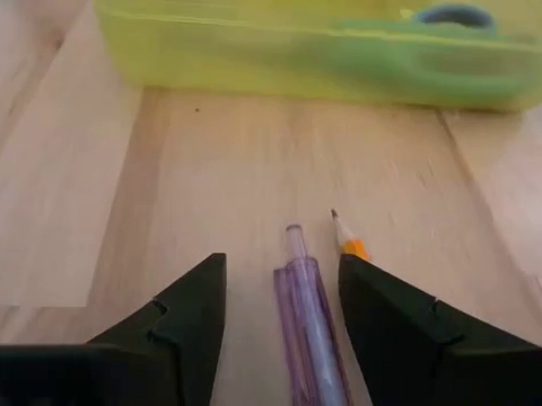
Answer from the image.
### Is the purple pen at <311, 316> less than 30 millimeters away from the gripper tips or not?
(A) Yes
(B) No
A

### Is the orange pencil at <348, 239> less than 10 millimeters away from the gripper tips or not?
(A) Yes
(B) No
B

